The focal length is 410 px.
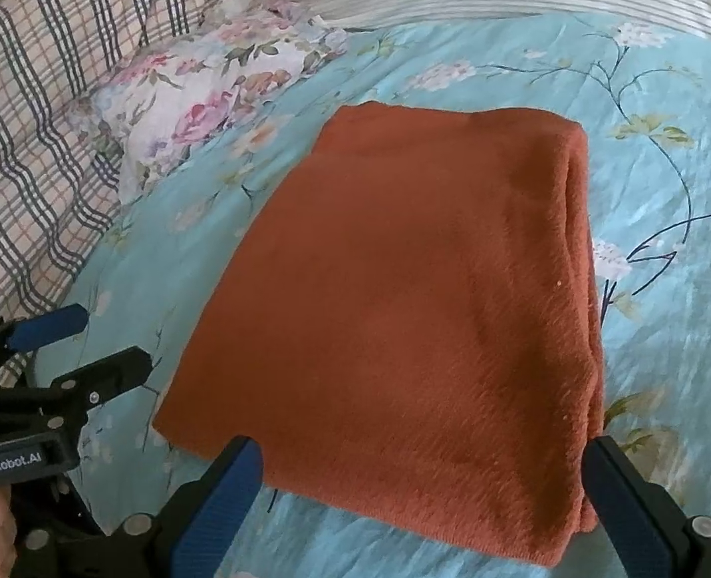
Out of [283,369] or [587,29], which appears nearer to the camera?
[283,369]

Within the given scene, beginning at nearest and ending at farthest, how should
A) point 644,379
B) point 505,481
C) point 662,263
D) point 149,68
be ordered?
point 505,481 → point 644,379 → point 662,263 → point 149,68

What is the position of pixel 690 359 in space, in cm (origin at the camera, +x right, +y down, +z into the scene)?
(16.1, 3.1, 14.7)

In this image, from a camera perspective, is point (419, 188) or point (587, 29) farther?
point (587, 29)

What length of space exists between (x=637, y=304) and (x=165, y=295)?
0.365 m

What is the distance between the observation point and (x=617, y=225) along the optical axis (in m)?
0.220

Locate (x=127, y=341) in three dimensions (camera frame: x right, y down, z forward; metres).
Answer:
(-0.209, 0.042, 0.328)

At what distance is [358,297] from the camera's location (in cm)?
20.8

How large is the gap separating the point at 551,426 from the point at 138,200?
0.606 m

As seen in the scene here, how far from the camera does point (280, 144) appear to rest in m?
0.456

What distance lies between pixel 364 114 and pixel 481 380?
284mm

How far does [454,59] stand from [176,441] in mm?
462

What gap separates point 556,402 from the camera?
0.134 meters

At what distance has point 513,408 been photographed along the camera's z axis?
5.82 inches

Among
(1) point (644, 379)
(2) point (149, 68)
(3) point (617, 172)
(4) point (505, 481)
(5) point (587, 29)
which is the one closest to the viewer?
(4) point (505, 481)

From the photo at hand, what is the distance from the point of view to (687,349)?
0.152m

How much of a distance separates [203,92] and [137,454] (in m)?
0.521

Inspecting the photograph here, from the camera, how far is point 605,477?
0.267 feet

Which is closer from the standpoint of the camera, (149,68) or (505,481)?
(505,481)

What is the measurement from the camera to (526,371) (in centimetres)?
15.0

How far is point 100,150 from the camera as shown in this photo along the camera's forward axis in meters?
0.534

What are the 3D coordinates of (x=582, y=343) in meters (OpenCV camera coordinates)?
(0.090, 0.021, 0.144)

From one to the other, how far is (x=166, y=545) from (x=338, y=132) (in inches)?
13.94
